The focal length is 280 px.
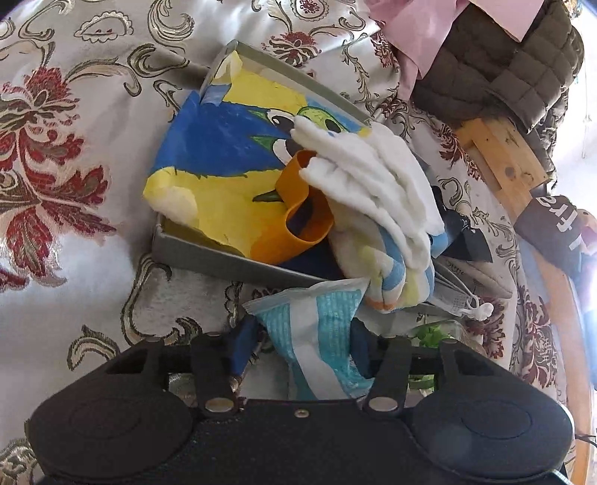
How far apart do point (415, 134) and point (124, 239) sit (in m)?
0.55

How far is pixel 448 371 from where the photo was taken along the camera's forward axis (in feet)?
0.23

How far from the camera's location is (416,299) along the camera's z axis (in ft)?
0.55

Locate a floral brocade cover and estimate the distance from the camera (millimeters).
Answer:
[75, 149], 115 millimeters

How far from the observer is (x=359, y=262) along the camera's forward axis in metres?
0.16

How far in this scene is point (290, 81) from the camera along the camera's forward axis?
0.932ft

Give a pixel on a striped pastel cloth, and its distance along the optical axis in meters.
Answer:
(392, 276), 0.153 meters

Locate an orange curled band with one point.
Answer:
[298,212]

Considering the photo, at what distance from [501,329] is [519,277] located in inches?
5.24

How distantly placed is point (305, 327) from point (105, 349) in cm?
10.1

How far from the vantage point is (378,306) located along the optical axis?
0.16 m

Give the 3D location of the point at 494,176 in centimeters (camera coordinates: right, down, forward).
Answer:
(43.3, -18.3, 49.7)

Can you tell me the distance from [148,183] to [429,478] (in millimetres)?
150

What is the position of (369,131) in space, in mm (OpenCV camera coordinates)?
(54, -102, 205)

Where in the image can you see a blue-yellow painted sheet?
(223, 149)

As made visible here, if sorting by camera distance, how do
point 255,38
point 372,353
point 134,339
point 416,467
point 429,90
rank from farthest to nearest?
point 429,90 > point 255,38 > point 134,339 > point 372,353 > point 416,467

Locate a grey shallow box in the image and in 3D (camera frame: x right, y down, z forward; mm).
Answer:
[209, 257], at (-47, 0, 138)

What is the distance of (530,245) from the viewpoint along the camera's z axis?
16.92 inches

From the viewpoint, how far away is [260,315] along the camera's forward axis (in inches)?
5.47

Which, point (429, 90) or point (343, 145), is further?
point (429, 90)

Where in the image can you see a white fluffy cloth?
(373, 186)

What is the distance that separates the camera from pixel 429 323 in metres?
0.22
